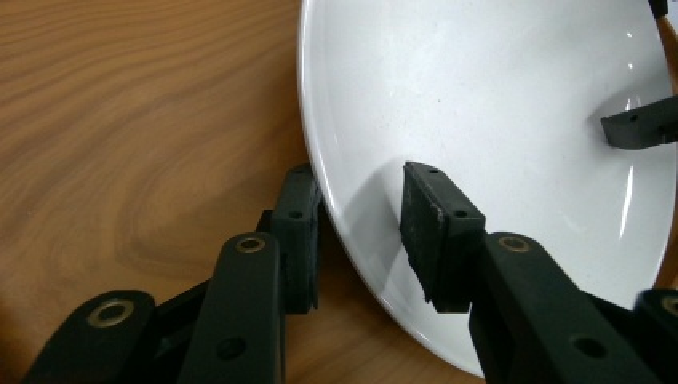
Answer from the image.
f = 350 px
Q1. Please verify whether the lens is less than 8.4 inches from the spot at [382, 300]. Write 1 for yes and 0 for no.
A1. 1

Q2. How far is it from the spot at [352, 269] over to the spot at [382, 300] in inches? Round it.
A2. 1 inch

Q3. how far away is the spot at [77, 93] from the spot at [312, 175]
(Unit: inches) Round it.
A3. 3 inches

